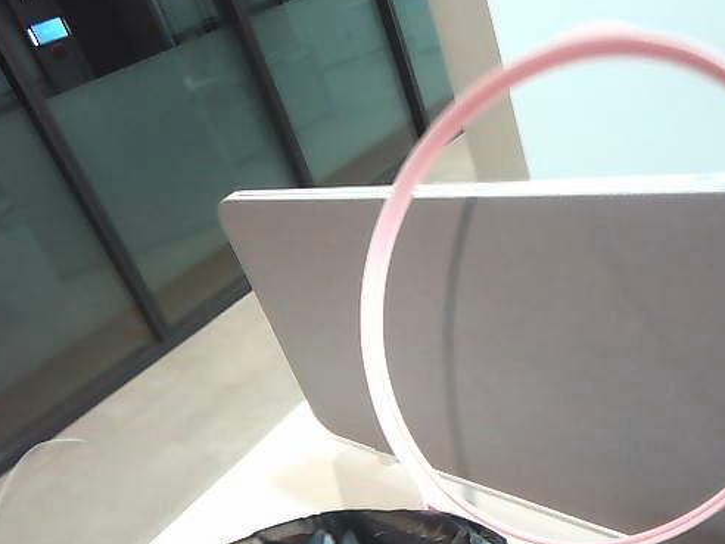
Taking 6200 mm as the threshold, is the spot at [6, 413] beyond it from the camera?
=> no
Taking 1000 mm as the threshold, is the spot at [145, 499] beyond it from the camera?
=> yes
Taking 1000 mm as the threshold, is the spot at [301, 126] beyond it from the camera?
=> yes
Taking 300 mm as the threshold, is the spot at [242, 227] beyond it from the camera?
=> yes
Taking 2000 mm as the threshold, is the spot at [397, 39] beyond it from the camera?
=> yes
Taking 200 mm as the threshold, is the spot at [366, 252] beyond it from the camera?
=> yes
